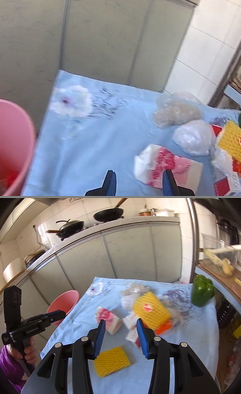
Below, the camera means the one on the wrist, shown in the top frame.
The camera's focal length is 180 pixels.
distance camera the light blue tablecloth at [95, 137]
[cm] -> ~26.7 cm.
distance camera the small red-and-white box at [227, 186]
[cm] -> ~19.1 cm.
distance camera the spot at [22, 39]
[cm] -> ~50.7 cm.
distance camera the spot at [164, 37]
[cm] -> ~94.4 cm.
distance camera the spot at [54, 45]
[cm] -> ~60.2 cm.
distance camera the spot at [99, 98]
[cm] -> ~33.9 cm.
